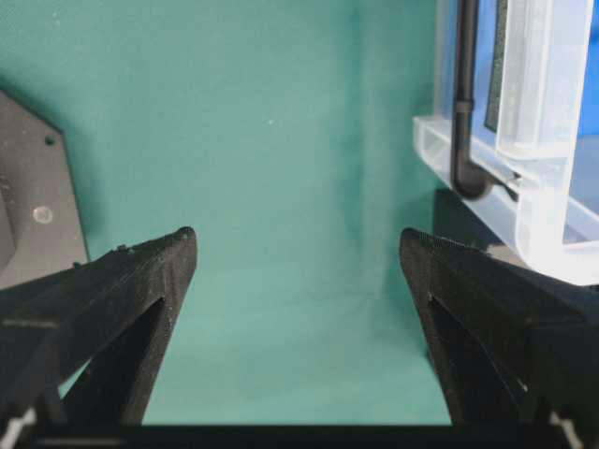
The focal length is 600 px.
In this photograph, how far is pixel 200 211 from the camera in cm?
37.6

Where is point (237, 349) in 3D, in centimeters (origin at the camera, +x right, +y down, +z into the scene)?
(-3.8, 9.2, 42.2)

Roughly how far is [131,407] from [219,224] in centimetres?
25.9

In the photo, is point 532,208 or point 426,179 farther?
point 426,179

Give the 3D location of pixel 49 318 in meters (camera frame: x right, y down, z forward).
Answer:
(-0.040, 0.016, 0.098)

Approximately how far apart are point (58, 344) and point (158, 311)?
1.95 inches

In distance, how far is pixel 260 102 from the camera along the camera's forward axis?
354 millimetres

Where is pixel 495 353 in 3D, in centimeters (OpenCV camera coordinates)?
(3.5, 2.3, 10.1)

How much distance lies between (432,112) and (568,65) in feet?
0.52

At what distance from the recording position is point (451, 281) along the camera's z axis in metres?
0.12

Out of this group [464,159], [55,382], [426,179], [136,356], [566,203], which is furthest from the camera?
[426,179]

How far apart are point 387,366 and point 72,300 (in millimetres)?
371

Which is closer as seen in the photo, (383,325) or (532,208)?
(532,208)

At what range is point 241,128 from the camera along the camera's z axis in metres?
0.36

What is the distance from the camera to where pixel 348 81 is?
13.99 inches

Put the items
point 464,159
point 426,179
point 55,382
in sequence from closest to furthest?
point 55,382 → point 464,159 → point 426,179

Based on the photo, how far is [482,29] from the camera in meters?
0.28

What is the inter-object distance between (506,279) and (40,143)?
295mm

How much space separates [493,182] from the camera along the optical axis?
272 mm

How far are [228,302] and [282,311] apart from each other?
0.04m

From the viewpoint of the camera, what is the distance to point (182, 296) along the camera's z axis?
15.9 cm

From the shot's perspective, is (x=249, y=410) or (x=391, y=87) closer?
(x=391, y=87)

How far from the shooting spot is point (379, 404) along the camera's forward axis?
1.513 ft
